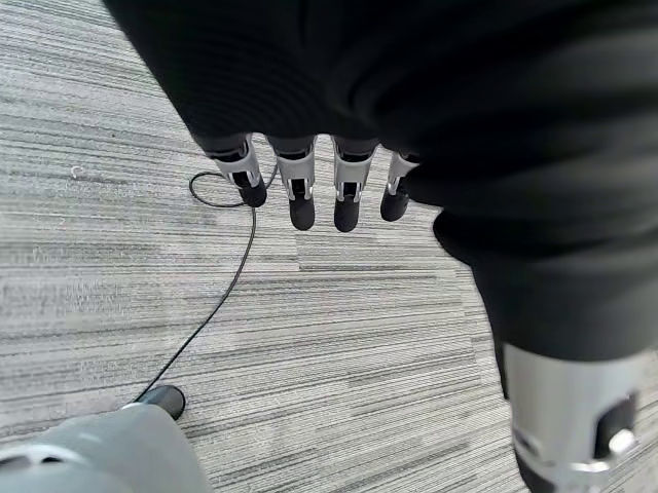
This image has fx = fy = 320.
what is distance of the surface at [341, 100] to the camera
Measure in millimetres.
67 millimetres.

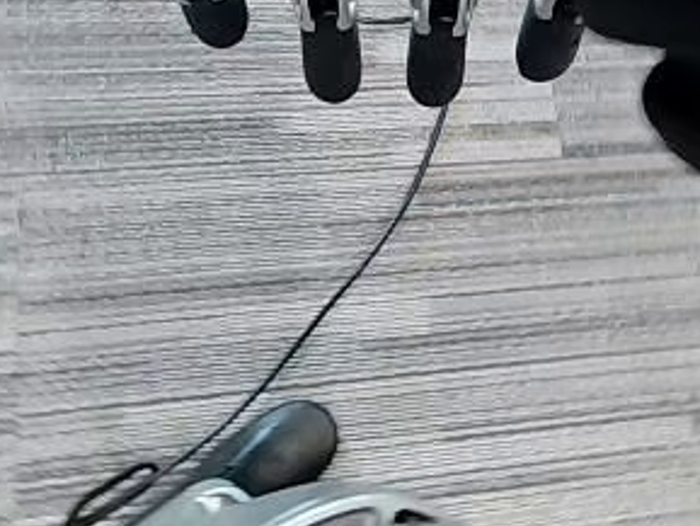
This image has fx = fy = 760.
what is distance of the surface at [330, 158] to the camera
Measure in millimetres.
637 millimetres.

